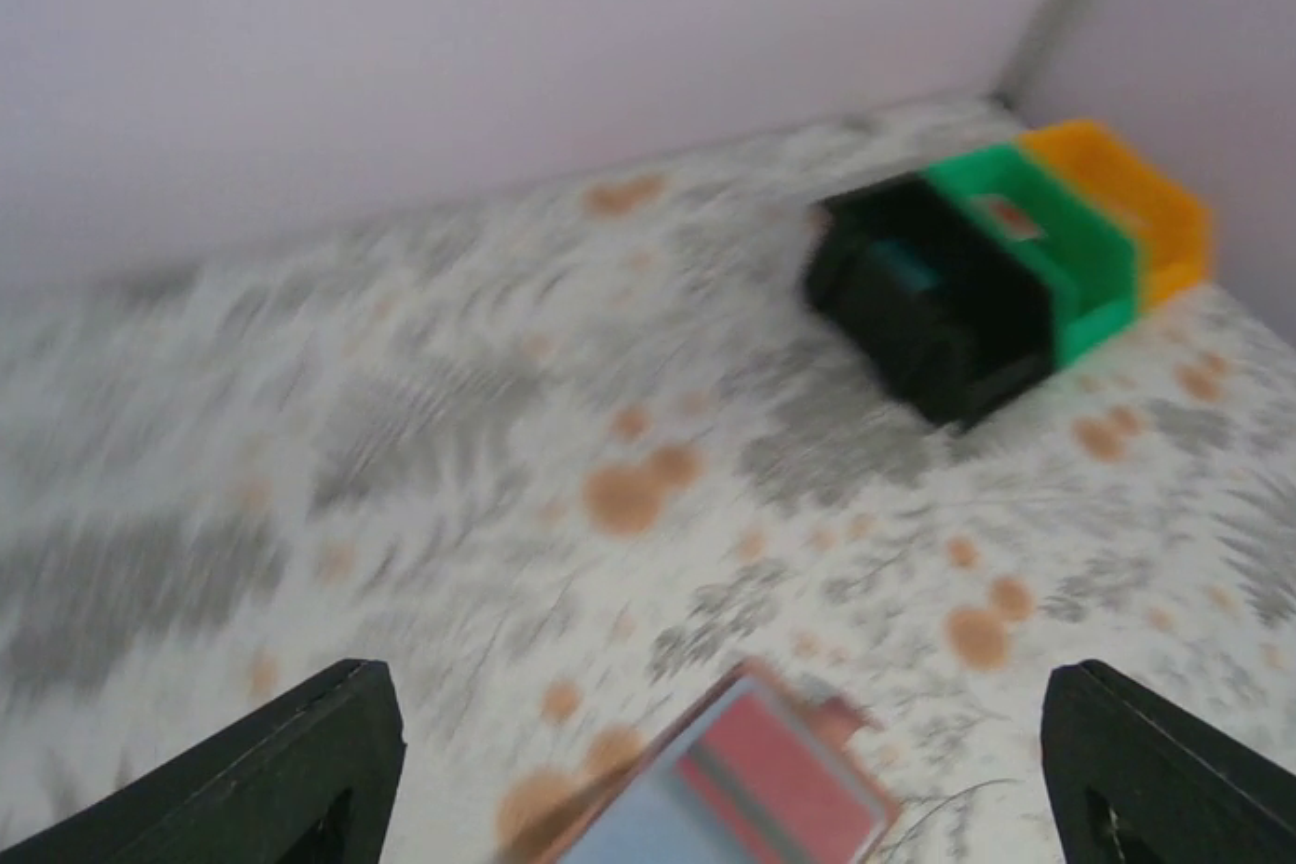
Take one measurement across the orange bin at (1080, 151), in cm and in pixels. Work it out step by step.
Actual size: about 18.4 cm
Edges: (1069, 121), (1196, 283)
Apparent size = sqrt((1196 - 1069)^2 + (283 - 121)^2) = 206 px
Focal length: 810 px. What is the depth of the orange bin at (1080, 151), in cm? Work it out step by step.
Distance from the camera = focal length * actual size / apparent size = 810 * 18.4 / 206 = 72.3 cm
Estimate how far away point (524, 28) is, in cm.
50.8
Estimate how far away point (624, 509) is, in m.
0.46
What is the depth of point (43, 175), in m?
0.41
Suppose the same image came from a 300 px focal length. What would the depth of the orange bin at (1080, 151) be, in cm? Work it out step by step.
Distance from the camera = focal length * actual size / apparent size = 300 * 18.4 / 206 = 26.8 cm
